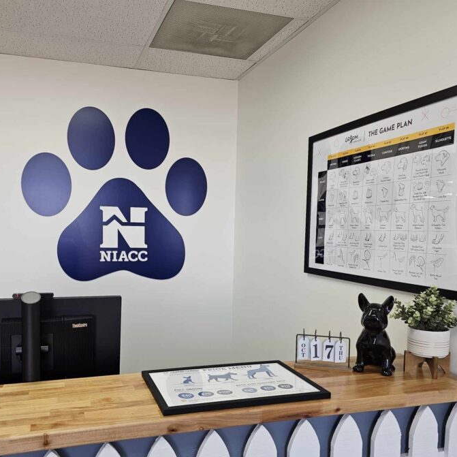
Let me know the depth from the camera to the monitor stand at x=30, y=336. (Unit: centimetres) 140.4cm.
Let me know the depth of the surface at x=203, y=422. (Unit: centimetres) 114.1cm.
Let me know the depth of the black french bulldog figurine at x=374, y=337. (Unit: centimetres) 142.5cm.
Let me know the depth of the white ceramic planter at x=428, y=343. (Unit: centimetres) 136.6cm.
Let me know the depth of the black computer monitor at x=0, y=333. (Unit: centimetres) 143.4cm.
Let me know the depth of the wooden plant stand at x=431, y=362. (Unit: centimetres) 138.9cm.
